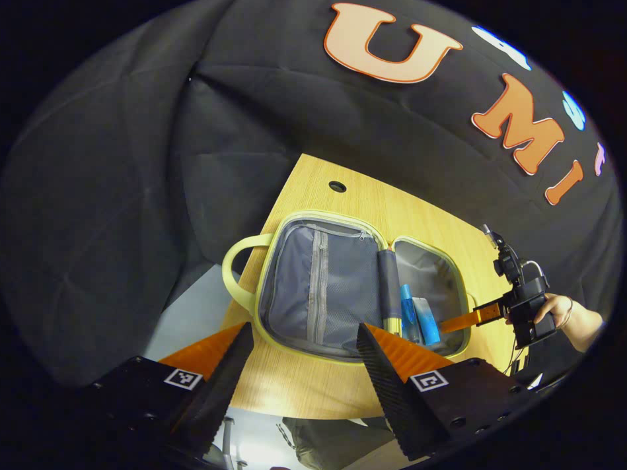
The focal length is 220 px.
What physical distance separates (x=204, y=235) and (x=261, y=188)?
1.368 feet

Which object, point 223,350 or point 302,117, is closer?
point 223,350

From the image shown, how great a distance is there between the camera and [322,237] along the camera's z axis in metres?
0.419

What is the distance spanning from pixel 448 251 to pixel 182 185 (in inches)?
39.62

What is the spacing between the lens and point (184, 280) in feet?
3.413

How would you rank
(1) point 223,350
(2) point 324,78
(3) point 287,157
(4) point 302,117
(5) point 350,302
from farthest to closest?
(3) point 287,157 → (4) point 302,117 → (2) point 324,78 → (5) point 350,302 → (1) point 223,350

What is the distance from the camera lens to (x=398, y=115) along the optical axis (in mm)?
485

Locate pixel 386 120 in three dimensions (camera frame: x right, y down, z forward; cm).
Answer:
(21.8, -38.1, 50.9)

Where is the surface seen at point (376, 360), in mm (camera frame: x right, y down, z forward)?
(38, 83, 100)

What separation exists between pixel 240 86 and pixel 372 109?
411mm

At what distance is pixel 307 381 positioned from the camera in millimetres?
257

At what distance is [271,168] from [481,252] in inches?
36.76

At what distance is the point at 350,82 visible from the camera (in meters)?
0.423

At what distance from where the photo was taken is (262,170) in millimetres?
752

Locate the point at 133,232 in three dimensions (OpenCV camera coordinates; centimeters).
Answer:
(-58.4, -1.2, 50.2)

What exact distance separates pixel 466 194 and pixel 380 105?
1.643 feet

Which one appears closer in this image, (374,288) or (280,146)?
(374,288)

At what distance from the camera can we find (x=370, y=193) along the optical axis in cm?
66.9

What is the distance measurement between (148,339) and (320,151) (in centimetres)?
141.2

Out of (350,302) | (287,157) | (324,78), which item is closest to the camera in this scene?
(350,302)

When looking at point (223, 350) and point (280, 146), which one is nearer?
point (223, 350)

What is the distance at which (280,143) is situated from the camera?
0.681 metres

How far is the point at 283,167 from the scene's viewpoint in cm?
76.0
